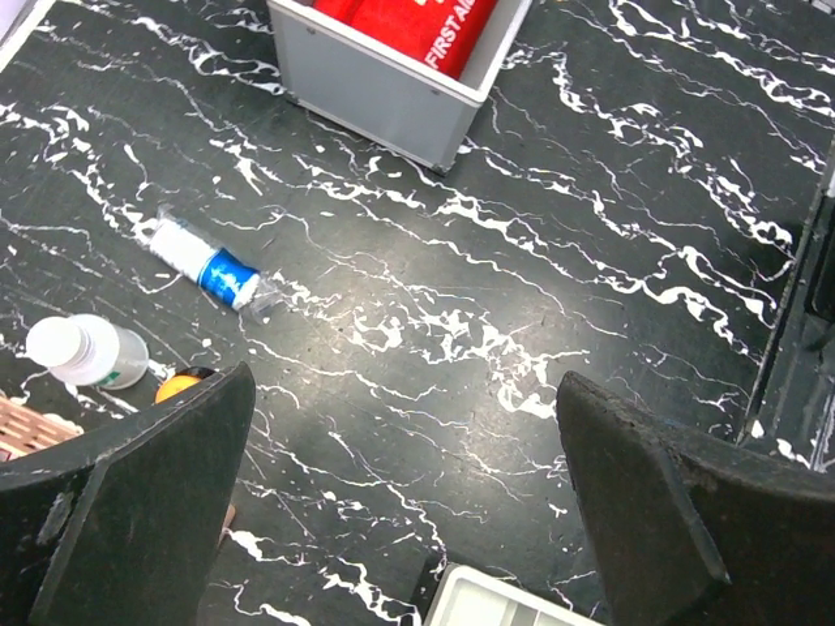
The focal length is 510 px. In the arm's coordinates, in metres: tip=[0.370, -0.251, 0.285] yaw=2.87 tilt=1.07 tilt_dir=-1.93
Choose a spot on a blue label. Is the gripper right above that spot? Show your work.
Blue label: at (225, 274)
Spot straight below the gripper: (352, 404)
Gap right in the picture ~ -0.100 m
Gap up in the picture ~ 0.094 m
Picture right, in the arm's axes = (cos(yaw), sin(yaw)) = (cos(2.87), sin(2.87)) = (-0.963, 0.268)
Picture up, in the arm's axes = (-sin(yaw), cos(yaw)) = (-0.268, -0.963)
Move = gap right * picture right + gap up * picture up = -0.100 * (-0.963, 0.268) + 0.094 * (-0.268, -0.963) = (0.071, -0.117) m
Goal = tip + move = (0.370, -0.251) + (0.071, -0.117) = (0.441, -0.368) m
Distance to move = sqrt(0.071**2 + (-0.117)**2) = 0.137 m
Lined up (within 0.02 m)? 0.137 >= 0.02, so no
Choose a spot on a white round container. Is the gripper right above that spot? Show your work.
White round container: at (85, 351)
Spot straight below the gripper: (352, 404)
Gap right in the picture ~ -0.167 m
Gap up in the picture ~ 0.026 m
Picture right, in the arm's axes = (cos(yaw), sin(yaw)) = (cos(2.87), sin(2.87)) = (-0.963, 0.268)
Picture up, in the arm's axes = (-sin(yaw), cos(yaw)) = (-0.268, -0.963)
Move = gap right * picture right + gap up * picture up = -0.167 * (-0.963, 0.268) + 0.026 * (-0.268, -0.963) = (0.154, -0.070) m
Goal = tip + move = (0.370, -0.251) + (0.154, -0.070) = (0.524, -0.321) m
Distance to move = sqrt(0.154**2 + (-0.070)**2) = 0.169 m
Lined up (within 0.02 m)? 0.169 >= 0.02, so no
